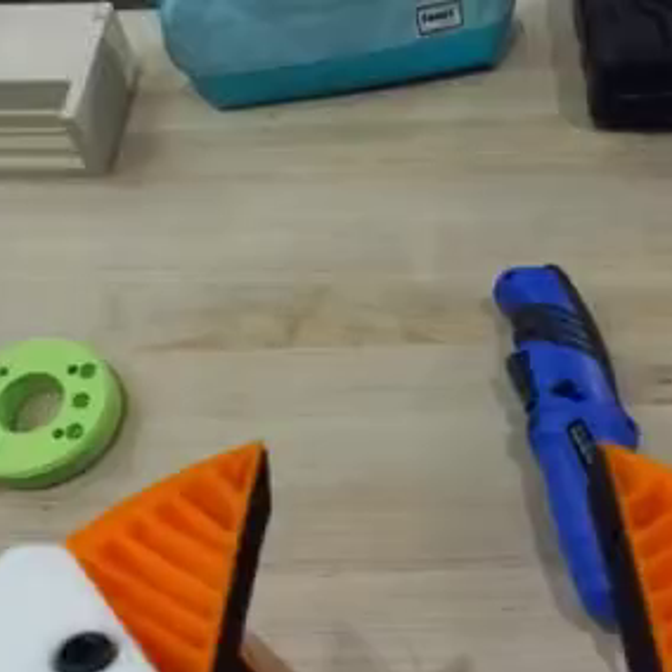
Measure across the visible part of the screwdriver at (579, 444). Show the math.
True span ≈ 5.5 cm
Endpoints: (533, 457), (638, 429)
Span in the image = √((638 − 533)² + (457 − 429)²) = 109 px
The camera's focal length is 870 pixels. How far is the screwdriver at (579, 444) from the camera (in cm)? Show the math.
Distance from the camera = focal length × true span / span in the image = 870 × 5.5 / 109 = 43.9 cm
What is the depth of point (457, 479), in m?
0.47
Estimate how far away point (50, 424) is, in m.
0.47
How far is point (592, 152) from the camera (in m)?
0.57
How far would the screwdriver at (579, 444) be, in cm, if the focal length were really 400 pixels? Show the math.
Distance from the camera = focal length × true span / span in the image = 400 × 5.5 / 109 = 20.2 cm
